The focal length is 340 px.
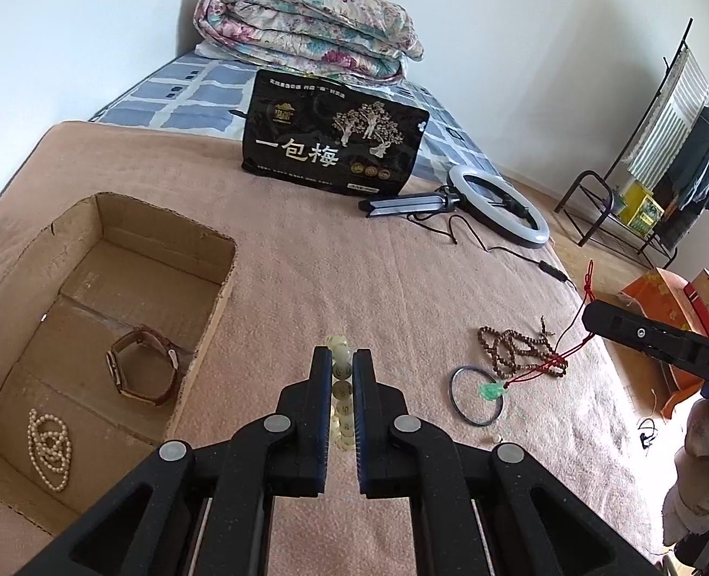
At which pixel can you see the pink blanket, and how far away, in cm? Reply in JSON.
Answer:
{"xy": [339, 267], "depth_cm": 37.7}

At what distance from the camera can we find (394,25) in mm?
799

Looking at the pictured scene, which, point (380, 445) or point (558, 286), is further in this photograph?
point (558, 286)

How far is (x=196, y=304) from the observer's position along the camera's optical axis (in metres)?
0.277

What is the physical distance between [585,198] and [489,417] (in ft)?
7.669

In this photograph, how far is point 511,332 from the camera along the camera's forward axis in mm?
397

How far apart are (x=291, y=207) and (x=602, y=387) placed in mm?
539

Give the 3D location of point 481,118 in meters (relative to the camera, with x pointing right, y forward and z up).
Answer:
(0.709, 1.586, 0.917)

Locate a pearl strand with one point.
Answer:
(49,447)

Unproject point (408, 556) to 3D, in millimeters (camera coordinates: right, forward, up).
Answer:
(45, 199, -211)

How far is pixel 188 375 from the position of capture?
0.602 ft

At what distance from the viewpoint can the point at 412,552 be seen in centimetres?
20.2

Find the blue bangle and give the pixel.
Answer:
[475,403]

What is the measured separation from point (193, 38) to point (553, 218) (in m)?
2.045

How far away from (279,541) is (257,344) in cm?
16.7

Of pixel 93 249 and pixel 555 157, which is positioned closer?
pixel 93 249

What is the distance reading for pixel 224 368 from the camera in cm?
25.7

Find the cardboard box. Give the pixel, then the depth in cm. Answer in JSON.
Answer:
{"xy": [208, 332], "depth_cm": 22.0}

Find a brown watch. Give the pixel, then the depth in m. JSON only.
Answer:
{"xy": [146, 368], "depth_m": 0.223}

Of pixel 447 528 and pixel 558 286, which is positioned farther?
pixel 558 286

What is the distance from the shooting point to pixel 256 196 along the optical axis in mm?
410

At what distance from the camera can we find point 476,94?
1.471 metres
